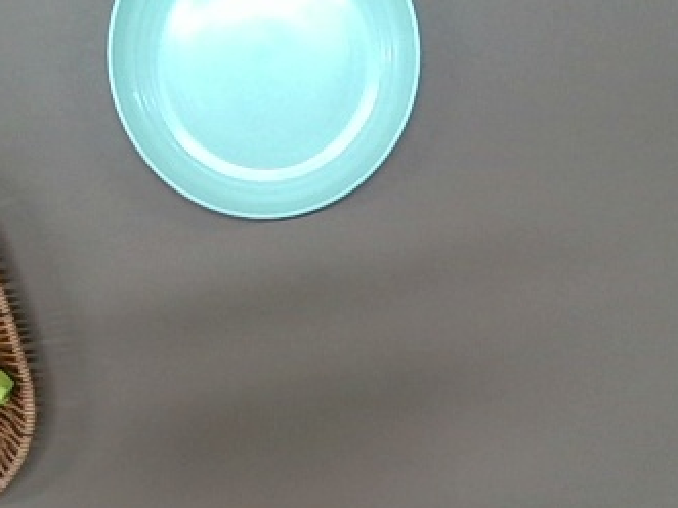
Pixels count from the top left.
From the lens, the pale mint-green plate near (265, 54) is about 53.3 cm away.
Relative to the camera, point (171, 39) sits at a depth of 52.4 cm.
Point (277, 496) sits 59.7 cm from the camera.
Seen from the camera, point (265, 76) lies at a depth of 53.5 cm.
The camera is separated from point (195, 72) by 52.9 cm.
